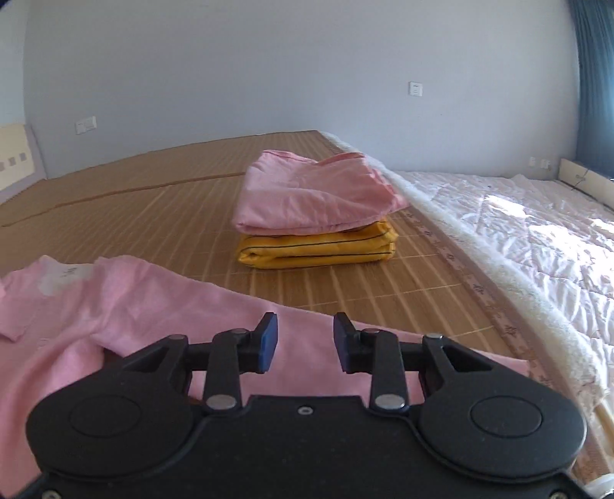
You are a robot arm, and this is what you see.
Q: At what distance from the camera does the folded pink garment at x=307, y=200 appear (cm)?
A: 29.2
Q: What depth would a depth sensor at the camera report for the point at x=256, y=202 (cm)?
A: 29.0
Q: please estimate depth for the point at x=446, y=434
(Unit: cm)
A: 4.3
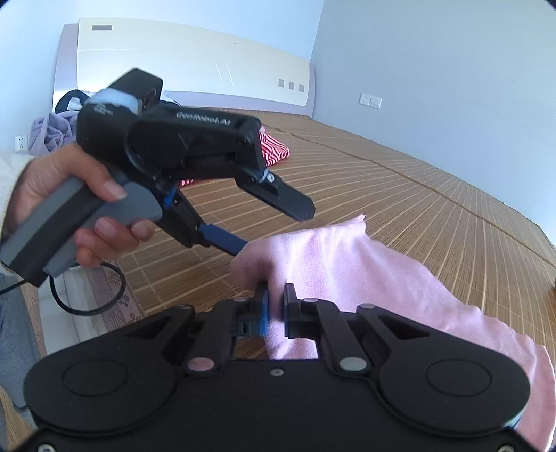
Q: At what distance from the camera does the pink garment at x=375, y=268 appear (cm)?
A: 27.2
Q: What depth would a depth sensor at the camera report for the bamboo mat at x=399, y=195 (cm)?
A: 59.5
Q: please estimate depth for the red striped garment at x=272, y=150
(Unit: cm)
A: 60.0
